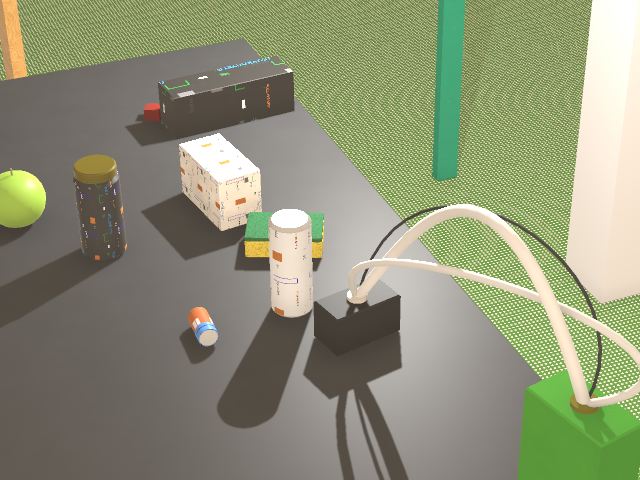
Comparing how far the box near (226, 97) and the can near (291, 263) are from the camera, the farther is the box.
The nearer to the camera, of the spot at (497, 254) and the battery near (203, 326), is the battery near (203, 326).
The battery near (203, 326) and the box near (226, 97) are 2 feet apart.
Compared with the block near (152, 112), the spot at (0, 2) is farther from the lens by 6 feet.
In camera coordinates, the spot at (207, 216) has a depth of 6 feet.
